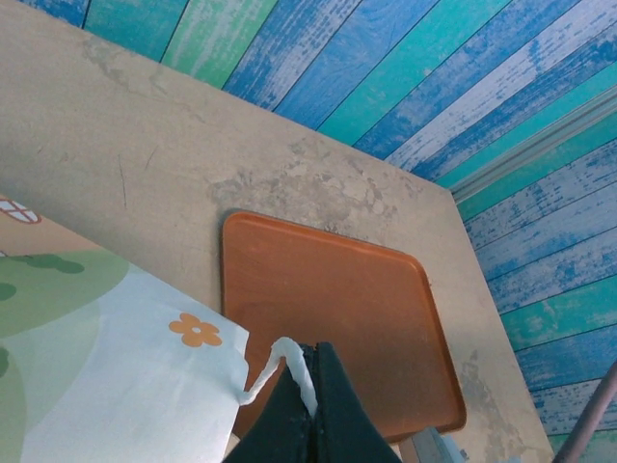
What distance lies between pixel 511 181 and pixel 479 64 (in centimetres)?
34.7

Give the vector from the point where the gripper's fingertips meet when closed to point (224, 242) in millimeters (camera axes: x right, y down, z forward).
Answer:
(-96, -21, 322)

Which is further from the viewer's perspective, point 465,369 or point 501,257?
point 501,257

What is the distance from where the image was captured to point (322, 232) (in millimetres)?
525

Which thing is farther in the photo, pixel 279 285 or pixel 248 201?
pixel 248 201

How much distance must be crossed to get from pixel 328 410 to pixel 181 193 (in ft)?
1.30

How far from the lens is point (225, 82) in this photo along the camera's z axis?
0.56 meters

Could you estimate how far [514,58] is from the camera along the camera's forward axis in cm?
62.8

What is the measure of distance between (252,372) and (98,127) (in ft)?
0.98

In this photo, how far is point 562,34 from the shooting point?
23.63 inches

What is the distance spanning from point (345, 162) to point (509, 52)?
323mm

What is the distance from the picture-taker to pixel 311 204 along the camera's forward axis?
557 mm

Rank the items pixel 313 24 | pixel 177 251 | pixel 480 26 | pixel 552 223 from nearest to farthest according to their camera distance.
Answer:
pixel 177 251 < pixel 313 24 < pixel 480 26 < pixel 552 223

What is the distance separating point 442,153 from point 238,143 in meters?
0.50

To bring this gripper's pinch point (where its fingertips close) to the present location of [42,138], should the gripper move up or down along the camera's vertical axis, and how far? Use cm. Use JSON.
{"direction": "up", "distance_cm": 12.1}

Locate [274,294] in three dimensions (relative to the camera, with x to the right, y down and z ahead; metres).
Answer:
(-0.041, 0.072, 0.434)

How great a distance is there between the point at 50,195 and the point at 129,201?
6.7cm

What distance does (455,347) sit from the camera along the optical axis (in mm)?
621

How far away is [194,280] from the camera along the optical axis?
382mm

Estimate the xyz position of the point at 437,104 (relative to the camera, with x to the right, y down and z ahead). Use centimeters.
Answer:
(23.4, -23.4, 69.0)

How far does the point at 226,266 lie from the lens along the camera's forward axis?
41.1 cm

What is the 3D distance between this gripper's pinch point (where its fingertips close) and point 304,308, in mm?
361

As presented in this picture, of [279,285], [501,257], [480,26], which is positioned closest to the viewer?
[279,285]

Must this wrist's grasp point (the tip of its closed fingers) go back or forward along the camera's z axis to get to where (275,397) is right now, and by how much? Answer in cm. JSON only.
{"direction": "back", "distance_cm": 2.9}

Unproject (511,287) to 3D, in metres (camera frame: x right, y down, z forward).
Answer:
(0.444, 0.123, 0.825)

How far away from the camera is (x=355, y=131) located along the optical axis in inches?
28.02
